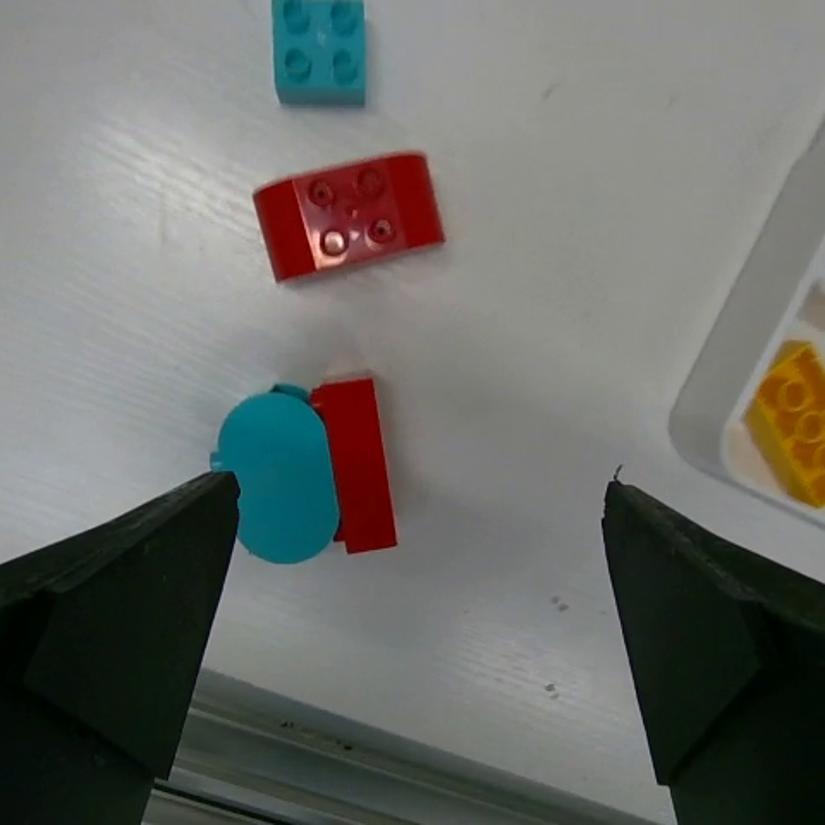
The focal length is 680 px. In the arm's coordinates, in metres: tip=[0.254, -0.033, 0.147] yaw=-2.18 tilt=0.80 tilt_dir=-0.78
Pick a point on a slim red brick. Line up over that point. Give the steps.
Slim red brick: pixel (354, 464)
Where the gripper would land: (383, 438)
Error right in the image ≈ -0.010 m
Error up in the image ≈ -0.010 m
Image right, in the arm's axes = (cos(yaw), sin(yaw)) = (cos(-2.18), sin(-2.18)) = (-0.572, -0.820)
Image up, in the arm's axes = (-sin(yaw), cos(yaw)) = (0.820, -0.572)
Move = error right · image right + error up · image up = -0.010 · (-0.572, -0.820) + (-0.010) · (0.820, -0.572) = (-0.002, 0.014) m
Target = tip + move = (0.254, -0.033) + (-0.002, 0.014) = (0.252, -0.019) m
Length of the move = √((-0.002)² + 0.014²) = 0.014 m
Lined up to begin with (within 0.02 m)? 0.014 < 0.02, so yes
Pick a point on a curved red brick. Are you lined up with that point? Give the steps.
Curved red brick: pixel (348, 215)
Where the gripper would land: (383, 438)
Error right in the image ≈ -0.012 m
Error up in the image ≈ 0.075 m
Image right, in the arm's axes = (cos(yaw), sin(yaw)) = (cos(-2.18), sin(-2.18)) = (-0.572, -0.820)
Image up, in the arm's axes = (-sin(yaw), cos(yaw)) = (0.820, -0.572)
Move = error right · image right + error up · image up = -0.012 · (-0.572, -0.820) + 0.075 · (0.820, -0.572) = (0.068, -0.033) m
Target = tip + move = (0.254, -0.033) + (0.068, -0.033) = (0.322, -0.066) m
Length of the move = √(0.068² + (-0.033)²) = 0.076 m
Lined up (within 0.02 m)? 0.076 ≥ 0.02, so no
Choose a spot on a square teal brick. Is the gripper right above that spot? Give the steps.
Square teal brick: pixel (320, 48)
Where the gripper would land: (383, 438)
Error right in the image ≈ -0.021 m
Error up in the image ≈ 0.134 m
Image right, in the arm's axes = (cos(yaw), sin(yaw)) = (cos(-2.18), sin(-2.18)) = (-0.572, -0.820)
Image up, in the arm's axes = (-sin(yaw), cos(yaw)) = (0.820, -0.572)
Move = error right · image right + error up · image up = -0.021 · (-0.572, -0.820) + 0.134 · (0.820, -0.572) = (0.122, -0.059) m
Target = tip + move = (0.254, -0.033) + (0.122, -0.059) = (0.376, -0.092) m
Length of the move = √(0.122² + (-0.059)²) = 0.136 m
Lined up (within 0.02 m)? 0.136 ≥ 0.02, so no
